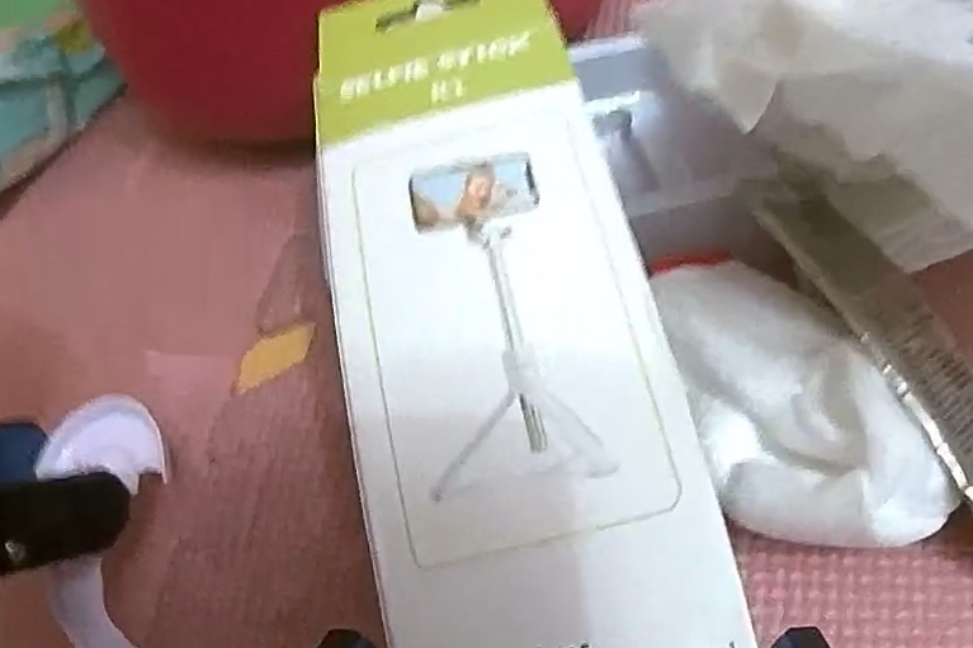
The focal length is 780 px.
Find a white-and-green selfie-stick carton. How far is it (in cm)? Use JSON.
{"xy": [539, 504], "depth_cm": 10.8}
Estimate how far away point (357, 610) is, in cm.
16.7
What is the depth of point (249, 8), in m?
0.17
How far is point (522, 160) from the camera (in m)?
0.13
